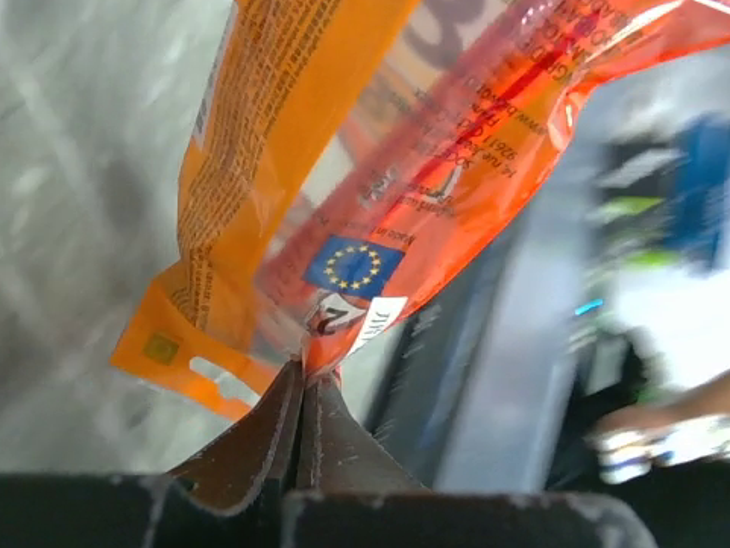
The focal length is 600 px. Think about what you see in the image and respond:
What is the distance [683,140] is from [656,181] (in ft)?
0.267

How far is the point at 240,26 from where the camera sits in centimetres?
9.7

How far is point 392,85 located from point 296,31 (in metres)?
0.016

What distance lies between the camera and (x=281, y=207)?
0.346 feet

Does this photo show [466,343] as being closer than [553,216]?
Yes

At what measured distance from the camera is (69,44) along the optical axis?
0.148 meters

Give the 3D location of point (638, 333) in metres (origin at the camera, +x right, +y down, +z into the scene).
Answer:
(0.489, 0.108, 1.085)

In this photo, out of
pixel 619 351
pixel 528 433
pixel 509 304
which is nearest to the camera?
pixel 509 304

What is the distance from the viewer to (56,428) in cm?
15.7

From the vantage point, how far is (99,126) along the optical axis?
15.8 centimetres

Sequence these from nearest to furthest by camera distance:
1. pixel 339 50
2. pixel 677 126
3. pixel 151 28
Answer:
1. pixel 339 50
2. pixel 151 28
3. pixel 677 126

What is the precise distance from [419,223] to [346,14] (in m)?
0.035

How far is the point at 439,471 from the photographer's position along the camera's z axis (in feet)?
1.417

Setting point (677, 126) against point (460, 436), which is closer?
point (460, 436)

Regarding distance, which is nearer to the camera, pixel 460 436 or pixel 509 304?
pixel 460 436

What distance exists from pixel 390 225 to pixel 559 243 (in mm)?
636

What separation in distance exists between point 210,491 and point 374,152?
0.178ft

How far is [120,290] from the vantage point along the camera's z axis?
0.561 ft

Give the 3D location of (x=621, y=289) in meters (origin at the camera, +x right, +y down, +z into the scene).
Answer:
(0.455, 0.028, 1.078)

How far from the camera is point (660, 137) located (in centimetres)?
86.9

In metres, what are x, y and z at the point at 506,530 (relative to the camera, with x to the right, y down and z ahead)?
(0.008, 0.014, 0.032)

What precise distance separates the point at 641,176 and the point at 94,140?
838mm

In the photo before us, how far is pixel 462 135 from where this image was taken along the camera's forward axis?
0.090 m
